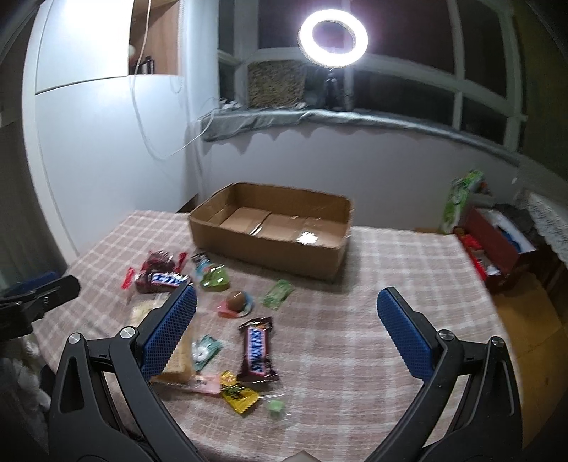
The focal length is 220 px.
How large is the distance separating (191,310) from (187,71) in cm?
91.1

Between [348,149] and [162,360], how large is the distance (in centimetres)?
79.6

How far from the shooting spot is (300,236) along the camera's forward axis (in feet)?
1.29

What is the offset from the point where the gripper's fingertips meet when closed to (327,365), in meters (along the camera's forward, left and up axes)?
(0.065, -0.044, -0.112)

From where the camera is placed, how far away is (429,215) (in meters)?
0.81

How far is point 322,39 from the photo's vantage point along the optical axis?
63.1 centimetres

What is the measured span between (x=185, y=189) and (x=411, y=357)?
2.957 feet

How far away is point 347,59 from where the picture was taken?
2.090ft

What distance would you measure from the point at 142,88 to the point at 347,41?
770 mm

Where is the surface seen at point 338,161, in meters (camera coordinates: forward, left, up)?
(0.766, -0.198, 0.230)

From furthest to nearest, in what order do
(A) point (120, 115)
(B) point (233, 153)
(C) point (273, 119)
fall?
1. (B) point (233, 153)
2. (C) point (273, 119)
3. (A) point (120, 115)

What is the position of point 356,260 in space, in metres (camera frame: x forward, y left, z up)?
(0.342, -0.117, -0.058)

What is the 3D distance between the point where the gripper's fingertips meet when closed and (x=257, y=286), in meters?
0.18

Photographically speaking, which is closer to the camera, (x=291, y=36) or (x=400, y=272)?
(x=400, y=272)

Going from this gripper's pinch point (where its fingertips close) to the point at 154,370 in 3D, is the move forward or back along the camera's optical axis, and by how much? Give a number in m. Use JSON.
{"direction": "back", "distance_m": 0.071}

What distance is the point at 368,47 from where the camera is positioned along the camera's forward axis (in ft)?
3.38

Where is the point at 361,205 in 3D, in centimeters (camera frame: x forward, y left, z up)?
(83.8, -30.5, 7.6)

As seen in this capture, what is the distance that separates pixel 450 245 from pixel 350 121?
0.53m

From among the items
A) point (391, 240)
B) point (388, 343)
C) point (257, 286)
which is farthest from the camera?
point (391, 240)

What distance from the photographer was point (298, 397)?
16.4cm

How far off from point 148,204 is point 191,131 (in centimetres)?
35.6

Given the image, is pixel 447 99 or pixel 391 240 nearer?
pixel 391 240

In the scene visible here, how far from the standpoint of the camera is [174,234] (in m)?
0.41

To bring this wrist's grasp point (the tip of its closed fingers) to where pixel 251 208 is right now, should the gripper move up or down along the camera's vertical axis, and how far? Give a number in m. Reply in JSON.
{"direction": "up", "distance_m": 0.072}

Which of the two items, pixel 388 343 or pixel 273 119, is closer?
pixel 388 343

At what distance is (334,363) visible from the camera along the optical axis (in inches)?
7.67

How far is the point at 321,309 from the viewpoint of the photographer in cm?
26.4
